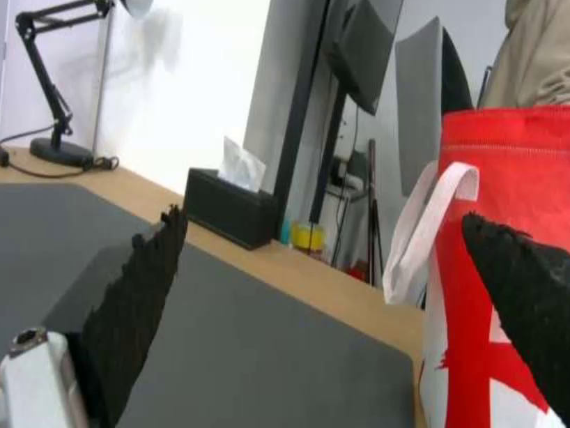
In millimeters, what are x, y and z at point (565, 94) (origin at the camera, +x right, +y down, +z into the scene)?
(776, -249, 886)

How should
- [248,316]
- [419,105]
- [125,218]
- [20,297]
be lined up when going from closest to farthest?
[20,297] → [248,316] → [125,218] → [419,105]

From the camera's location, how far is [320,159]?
1.54 meters

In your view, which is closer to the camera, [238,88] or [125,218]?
[125,218]

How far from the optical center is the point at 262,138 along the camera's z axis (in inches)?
42.20

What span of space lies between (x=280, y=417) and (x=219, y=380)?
0.08 meters

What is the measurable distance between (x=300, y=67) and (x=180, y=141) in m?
0.41

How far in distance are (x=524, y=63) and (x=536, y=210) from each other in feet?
3.31

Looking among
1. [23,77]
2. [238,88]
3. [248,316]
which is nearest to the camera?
[248,316]

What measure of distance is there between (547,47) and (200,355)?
112.3 centimetres

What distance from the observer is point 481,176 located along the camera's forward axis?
27.3 centimetres

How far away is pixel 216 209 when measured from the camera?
0.81 metres

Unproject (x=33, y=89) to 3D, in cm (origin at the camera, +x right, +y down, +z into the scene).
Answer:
(-88.9, -33.0, 121.9)

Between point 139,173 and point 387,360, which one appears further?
point 139,173

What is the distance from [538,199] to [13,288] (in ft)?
1.79

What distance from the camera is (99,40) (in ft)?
3.65

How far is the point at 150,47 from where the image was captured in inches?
41.78

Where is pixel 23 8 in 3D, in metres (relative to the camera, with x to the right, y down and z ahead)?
(-0.909, -0.536, 1.206)

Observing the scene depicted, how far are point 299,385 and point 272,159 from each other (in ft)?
2.64

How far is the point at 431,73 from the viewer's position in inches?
61.84

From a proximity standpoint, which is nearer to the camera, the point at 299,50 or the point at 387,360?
the point at 387,360

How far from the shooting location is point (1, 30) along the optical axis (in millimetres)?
1221

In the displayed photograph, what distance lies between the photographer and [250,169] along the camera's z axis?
83.1cm
